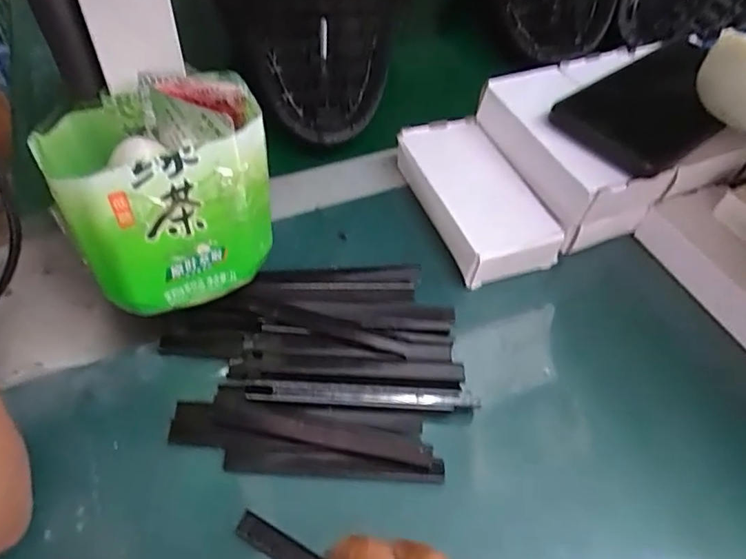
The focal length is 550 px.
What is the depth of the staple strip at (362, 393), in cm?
29.9
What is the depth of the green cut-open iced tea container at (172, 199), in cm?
29.0
